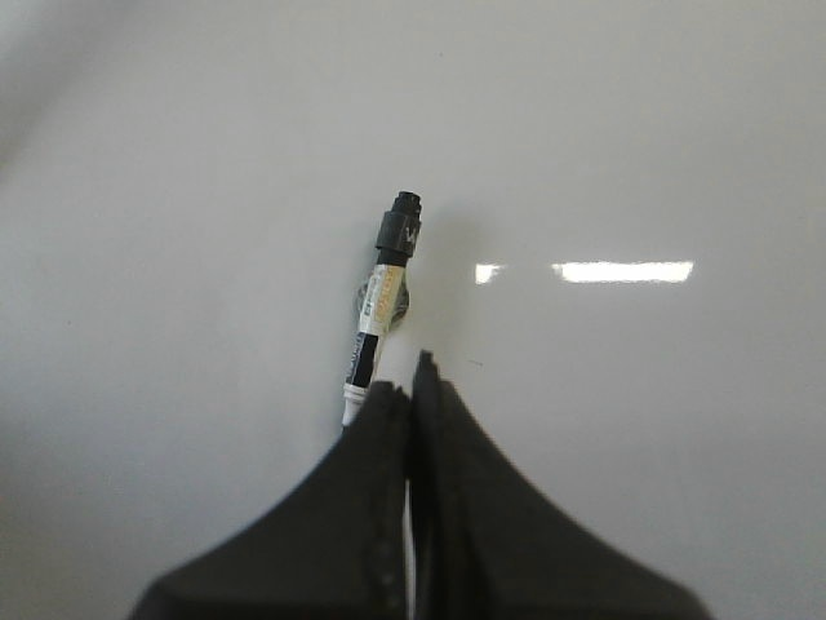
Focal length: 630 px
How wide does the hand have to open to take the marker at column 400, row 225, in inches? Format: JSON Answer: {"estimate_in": 0.7}
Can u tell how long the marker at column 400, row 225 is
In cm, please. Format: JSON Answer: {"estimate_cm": 13.2}
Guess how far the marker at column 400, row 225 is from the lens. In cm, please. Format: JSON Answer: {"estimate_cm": 34.4}
